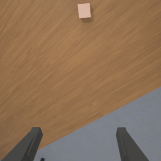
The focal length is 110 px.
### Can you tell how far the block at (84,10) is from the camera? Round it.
26cm

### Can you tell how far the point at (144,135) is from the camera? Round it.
193cm

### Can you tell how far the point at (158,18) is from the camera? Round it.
27cm

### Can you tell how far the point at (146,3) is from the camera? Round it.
26cm

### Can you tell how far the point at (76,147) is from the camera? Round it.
227cm

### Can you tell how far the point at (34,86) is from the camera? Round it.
43cm

